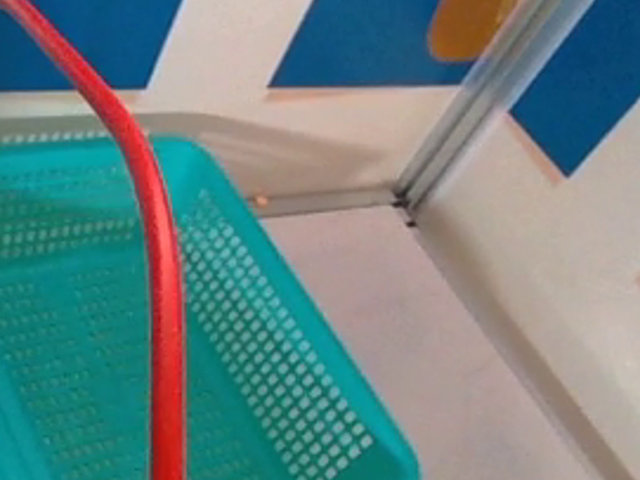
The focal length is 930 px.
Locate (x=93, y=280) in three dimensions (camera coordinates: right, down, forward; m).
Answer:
(-0.188, 0.033, 0.756)

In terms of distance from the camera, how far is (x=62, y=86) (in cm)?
70.4

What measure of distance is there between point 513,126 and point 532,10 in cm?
11.9

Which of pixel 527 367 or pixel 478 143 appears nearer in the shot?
pixel 527 367

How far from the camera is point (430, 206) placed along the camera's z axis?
3.579ft

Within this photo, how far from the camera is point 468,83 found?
1006 mm

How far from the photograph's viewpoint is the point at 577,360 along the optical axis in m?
0.976

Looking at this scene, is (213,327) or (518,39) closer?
(213,327)

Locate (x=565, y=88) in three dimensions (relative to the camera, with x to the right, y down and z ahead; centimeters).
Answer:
(23.2, -14.5, 96.0)

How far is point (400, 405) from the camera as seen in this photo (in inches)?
32.63

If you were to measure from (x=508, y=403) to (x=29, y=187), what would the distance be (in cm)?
48.6

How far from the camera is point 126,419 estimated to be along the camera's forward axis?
678 mm

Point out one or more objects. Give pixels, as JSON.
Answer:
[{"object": "single red cable", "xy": [161, 270]}]

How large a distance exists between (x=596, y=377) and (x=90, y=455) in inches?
21.07

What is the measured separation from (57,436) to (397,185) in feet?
1.840

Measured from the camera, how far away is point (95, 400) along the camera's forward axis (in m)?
0.677

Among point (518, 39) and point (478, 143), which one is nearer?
point (518, 39)

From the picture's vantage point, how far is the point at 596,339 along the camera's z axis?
3.146 feet
